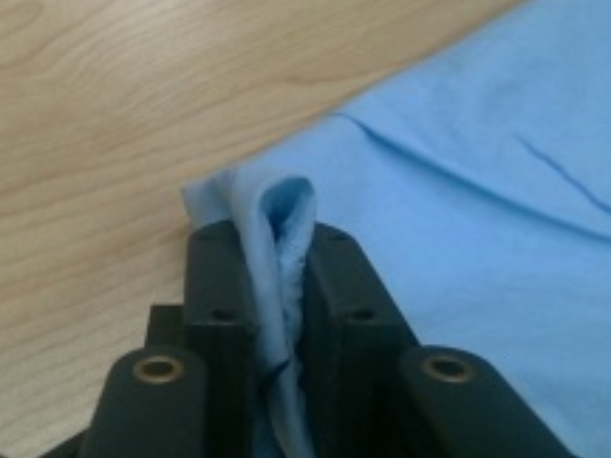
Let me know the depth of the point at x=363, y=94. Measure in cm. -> 14.7 cm
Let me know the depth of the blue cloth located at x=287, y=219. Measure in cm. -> 10.5 cm
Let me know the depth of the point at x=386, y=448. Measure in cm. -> 7.9 cm
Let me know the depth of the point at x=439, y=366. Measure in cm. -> 7.6 cm
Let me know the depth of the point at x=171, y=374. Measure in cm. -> 6.9 cm
